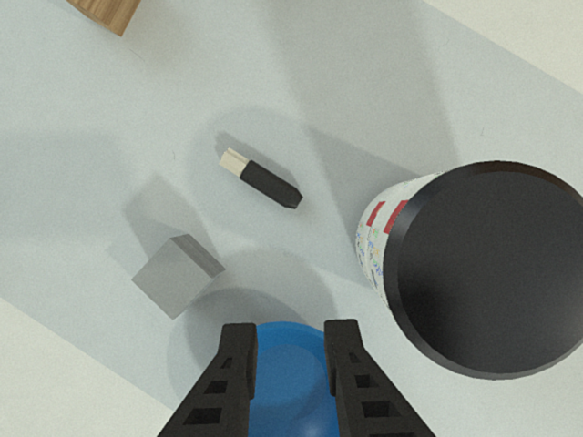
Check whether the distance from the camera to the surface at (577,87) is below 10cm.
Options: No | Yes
No
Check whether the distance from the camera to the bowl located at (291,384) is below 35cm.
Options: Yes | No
Yes
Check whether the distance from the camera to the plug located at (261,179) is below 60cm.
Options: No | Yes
Yes
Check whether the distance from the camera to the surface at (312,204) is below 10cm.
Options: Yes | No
No
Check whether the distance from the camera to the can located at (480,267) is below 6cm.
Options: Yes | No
No
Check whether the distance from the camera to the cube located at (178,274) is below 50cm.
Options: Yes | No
Yes
